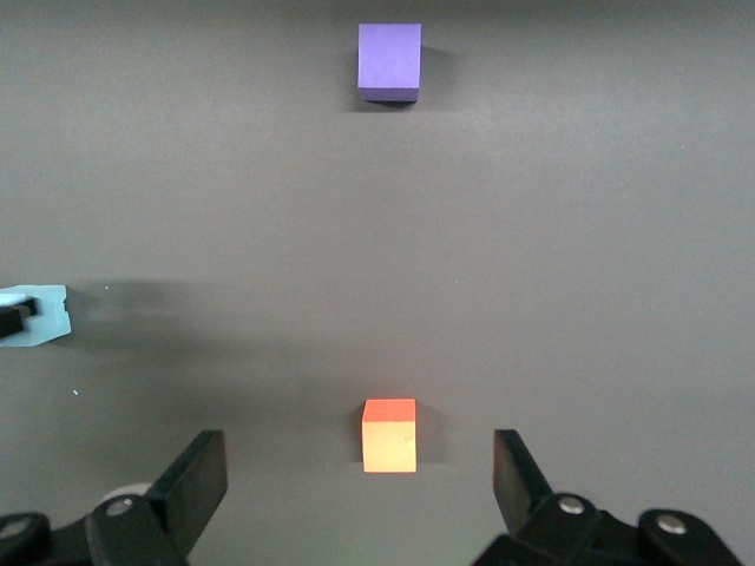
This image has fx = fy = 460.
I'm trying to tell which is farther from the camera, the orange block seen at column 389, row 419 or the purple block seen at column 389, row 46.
The orange block
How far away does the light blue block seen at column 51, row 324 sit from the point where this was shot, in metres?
0.545m
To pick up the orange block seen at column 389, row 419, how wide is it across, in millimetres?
59mm
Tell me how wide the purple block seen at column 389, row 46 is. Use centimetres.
5.9cm
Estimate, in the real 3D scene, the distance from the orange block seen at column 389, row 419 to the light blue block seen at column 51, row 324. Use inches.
16.6in
